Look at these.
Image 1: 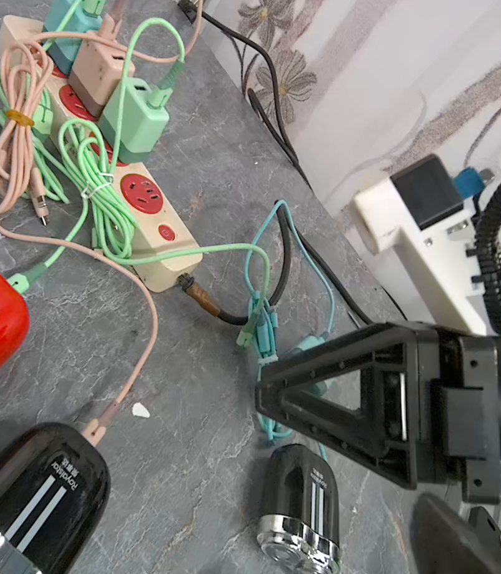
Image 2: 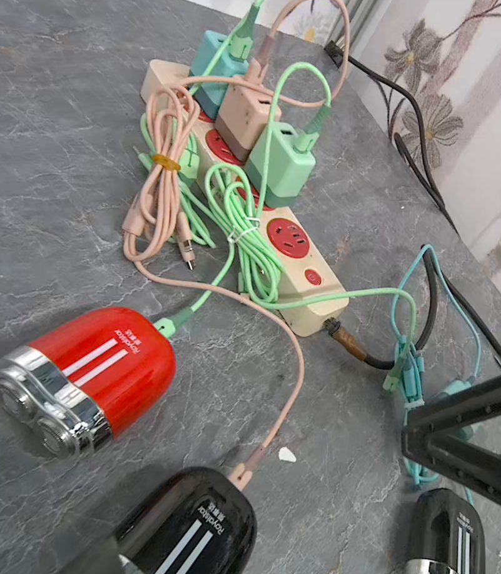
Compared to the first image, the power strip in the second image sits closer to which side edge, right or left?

right

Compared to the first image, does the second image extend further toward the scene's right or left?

left

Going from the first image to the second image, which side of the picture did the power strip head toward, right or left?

right

